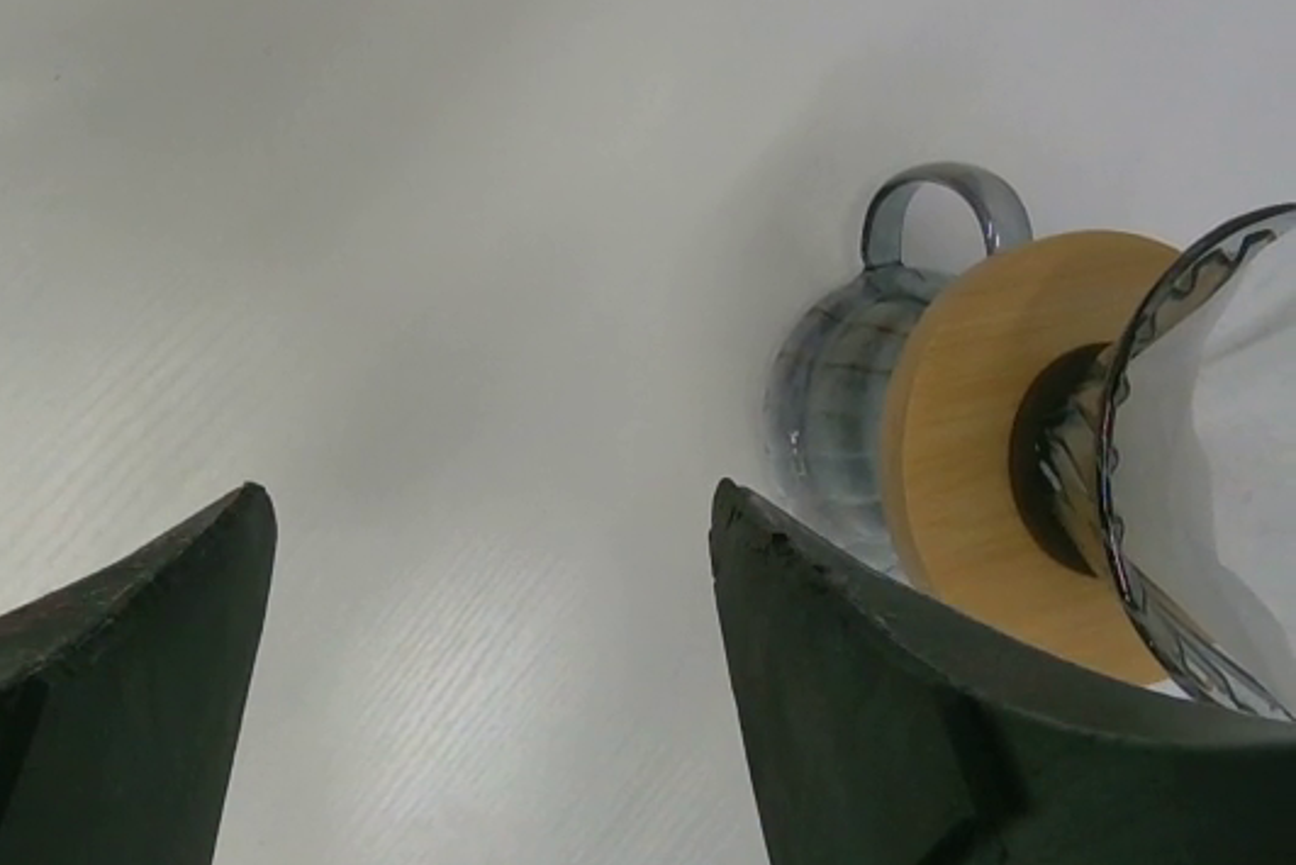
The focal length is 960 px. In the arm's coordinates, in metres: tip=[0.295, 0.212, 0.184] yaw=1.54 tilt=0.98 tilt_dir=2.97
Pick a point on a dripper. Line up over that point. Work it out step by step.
Dripper: pixel (1197, 447)
Spot straight below the gripper: (393, 486)
Offset right in the picture ≈ 0.126 m
Offset up in the picture ≈ 0.011 m
Picture right, in the arm's axes = (cos(yaw), sin(yaw)) = (cos(1.54), sin(1.54)) = (0.031, 1.000)
Picture up, in the arm's axes = (-sin(yaw), cos(yaw)) = (-1.000, 0.031)
Move = offset right * picture right + offset up * picture up = 0.126 * (0.031, 1.000) + 0.011 * (-1.000, 0.031) = (-0.007, 0.126) m
Target = tip + move = (0.295, 0.212) + (-0.007, 0.126) = (0.288, 0.338) m
Distance to move = sqrt((-0.007)^2 + 0.126^2) = 0.126 m
Lined up before moving (within 0.02 m)? 0.126 >= 0.02, so no
